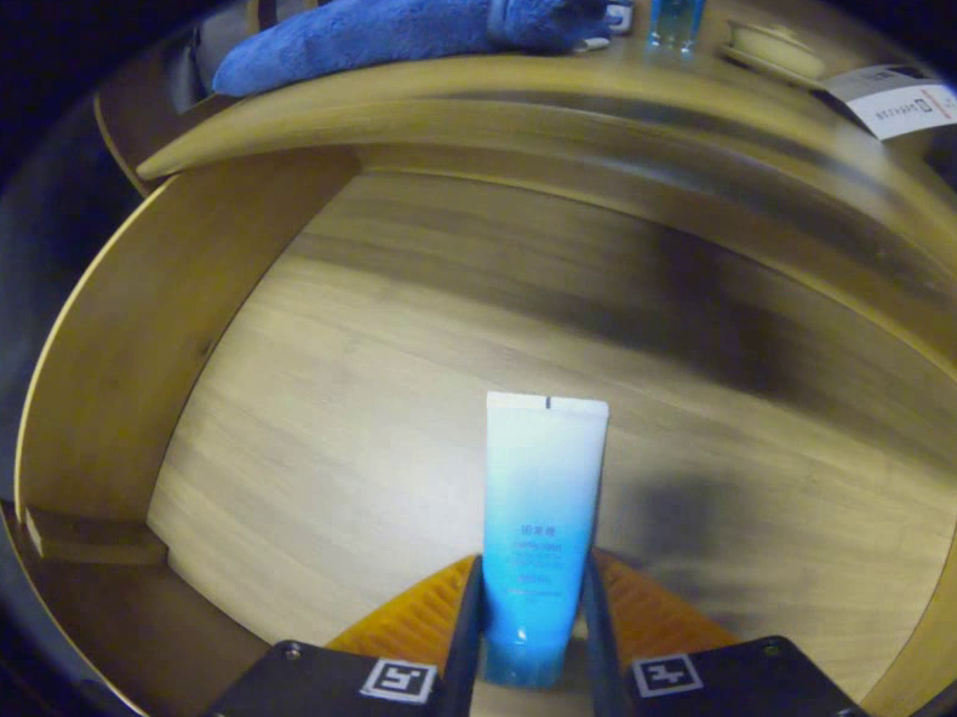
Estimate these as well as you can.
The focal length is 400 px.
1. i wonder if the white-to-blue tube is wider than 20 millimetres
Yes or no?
yes
